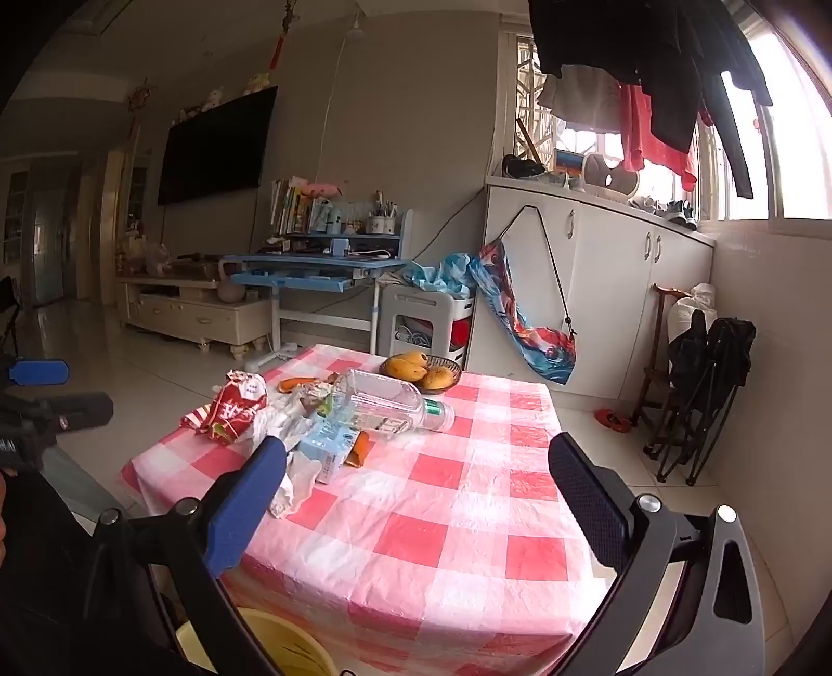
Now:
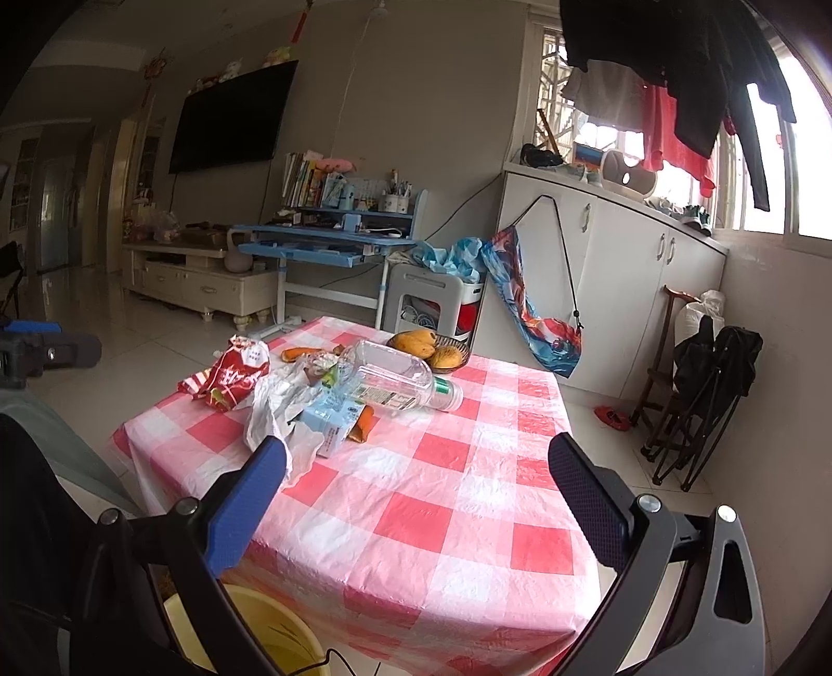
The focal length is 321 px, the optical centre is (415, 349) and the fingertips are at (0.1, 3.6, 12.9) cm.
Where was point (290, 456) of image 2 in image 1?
[291, 485]
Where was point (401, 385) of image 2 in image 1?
[392, 410]
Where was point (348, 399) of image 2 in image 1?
[343, 427]
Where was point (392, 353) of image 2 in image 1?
[382, 380]
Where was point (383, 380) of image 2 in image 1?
[375, 407]
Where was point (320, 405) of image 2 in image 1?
[316, 434]
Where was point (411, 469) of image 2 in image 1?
[406, 489]
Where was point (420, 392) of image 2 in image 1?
[411, 415]
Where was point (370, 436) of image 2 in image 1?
[366, 460]
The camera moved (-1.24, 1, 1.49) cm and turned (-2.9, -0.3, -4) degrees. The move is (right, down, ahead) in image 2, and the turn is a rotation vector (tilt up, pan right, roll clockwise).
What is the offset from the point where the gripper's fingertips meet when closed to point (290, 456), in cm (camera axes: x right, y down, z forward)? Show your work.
Same point in image 1: (291, 485)
Lens distortion: too large to triangulate
Estimated depth: about 25.9 cm
Right of the camera: about -11.1 cm
Down from the camera: about 9.6 cm
Offset = (right, down, depth) - fingertips = (-11.1, 9.6, 25.9) - (0.1, 3.6, 12.9) = (-11.2, 6.0, 13.0) cm
If I closed now, would that point be between the fingertips? no
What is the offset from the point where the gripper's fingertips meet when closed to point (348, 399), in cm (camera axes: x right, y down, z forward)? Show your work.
Same point in image 1: (343, 427)
Lens distortion: small
Corrected for the turn = (343, 427) rotated by (2.9, 0.3, 4) degrees = (341, 405)
Disparity in x = 341 - 348 = -7 px, too small to triangulate
Estimated depth: about 33.3 cm
Right of the camera: about -7.2 cm
Down from the camera: about 5.3 cm
Offset = (right, down, depth) - fingertips = (-7.2, 5.3, 33.3) - (0.1, 3.6, 12.9) = (-7.3, 1.7, 20.4) cm
If I closed now, would that point be between the fingertips? no
